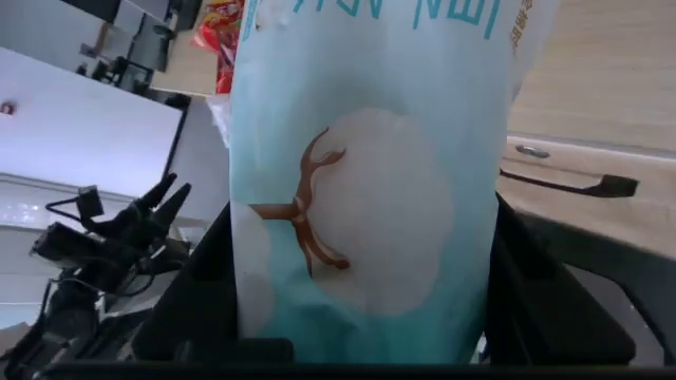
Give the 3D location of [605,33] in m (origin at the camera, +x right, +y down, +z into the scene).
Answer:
(0.172, -0.099, 0.217)

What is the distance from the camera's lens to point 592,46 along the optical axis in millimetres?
220

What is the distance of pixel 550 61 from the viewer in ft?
0.776

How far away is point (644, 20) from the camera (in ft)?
0.670

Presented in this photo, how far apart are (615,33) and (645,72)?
0.033 metres

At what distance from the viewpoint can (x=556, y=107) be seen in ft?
0.749

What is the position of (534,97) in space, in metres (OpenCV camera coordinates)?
(0.139, -0.064, 0.239)

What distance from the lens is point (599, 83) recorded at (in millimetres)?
213

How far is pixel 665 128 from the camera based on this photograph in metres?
0.187

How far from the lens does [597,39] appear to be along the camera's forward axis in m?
0.219

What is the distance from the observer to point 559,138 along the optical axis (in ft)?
0.732

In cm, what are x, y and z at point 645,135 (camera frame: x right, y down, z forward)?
(17.5, -3.0, 19.2)

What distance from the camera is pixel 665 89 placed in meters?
0.190

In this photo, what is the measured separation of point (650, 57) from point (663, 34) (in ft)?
0.046
